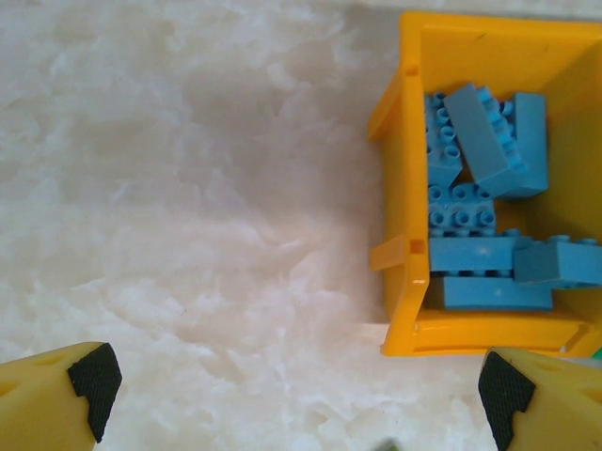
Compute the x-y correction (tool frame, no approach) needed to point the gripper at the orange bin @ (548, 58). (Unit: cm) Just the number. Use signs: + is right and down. [14.3, -6.8]
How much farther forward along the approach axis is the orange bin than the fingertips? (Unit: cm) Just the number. 16.2
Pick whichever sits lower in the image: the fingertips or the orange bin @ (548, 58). the fingertips
